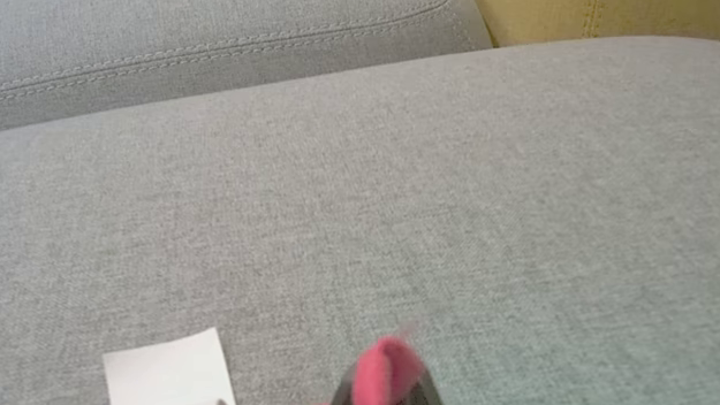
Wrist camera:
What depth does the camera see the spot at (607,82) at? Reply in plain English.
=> It's about 23.8 centimetres away.
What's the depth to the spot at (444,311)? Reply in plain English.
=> I'd estimate 13.3 centimetres.
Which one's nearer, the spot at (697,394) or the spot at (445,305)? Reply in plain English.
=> The spot at (697,394), by the look of it.
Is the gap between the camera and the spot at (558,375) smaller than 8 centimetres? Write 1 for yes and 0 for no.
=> 0
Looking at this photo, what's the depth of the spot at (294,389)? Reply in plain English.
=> Approximately 11.6 centimetres.
